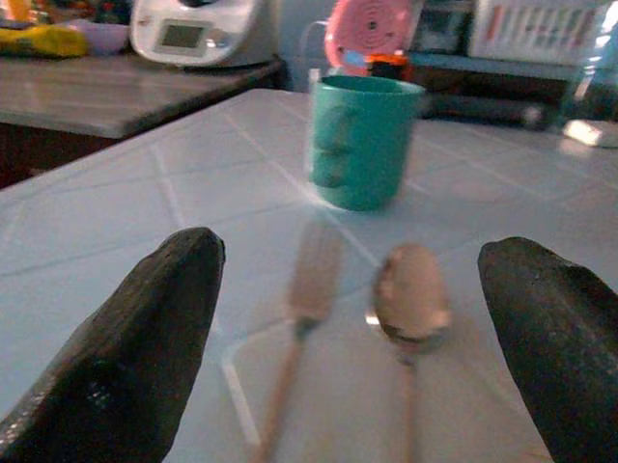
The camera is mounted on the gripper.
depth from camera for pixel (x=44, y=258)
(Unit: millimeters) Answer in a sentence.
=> Pixel (x=44, y=258) lies at roughly 229 millimeters from the camera.
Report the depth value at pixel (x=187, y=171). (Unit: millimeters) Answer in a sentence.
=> The estimated depth of pixel (x=187, y=171) from the camera is 362 millimeters.
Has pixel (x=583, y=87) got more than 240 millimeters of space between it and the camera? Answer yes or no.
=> Yes
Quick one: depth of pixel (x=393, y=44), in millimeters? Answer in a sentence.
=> Along the camera's viewing axis, pixel (x=393, y=44) is 629 millimeters out.
